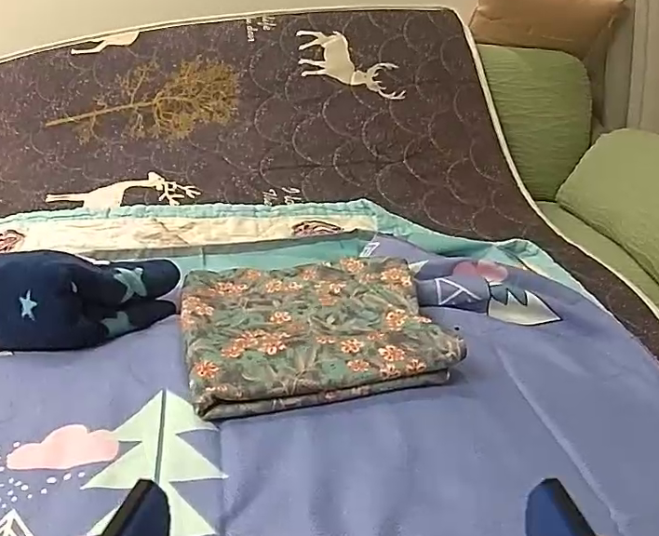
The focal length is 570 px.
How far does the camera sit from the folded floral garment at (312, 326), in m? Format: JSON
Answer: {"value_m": 0.468}
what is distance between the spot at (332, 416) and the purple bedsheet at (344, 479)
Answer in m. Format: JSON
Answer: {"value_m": 0.067}
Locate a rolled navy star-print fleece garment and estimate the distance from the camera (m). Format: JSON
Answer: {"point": [33, 298], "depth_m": 0.482}
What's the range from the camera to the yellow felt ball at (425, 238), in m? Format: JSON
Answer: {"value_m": null}
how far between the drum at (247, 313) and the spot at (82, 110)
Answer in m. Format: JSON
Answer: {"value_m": null}
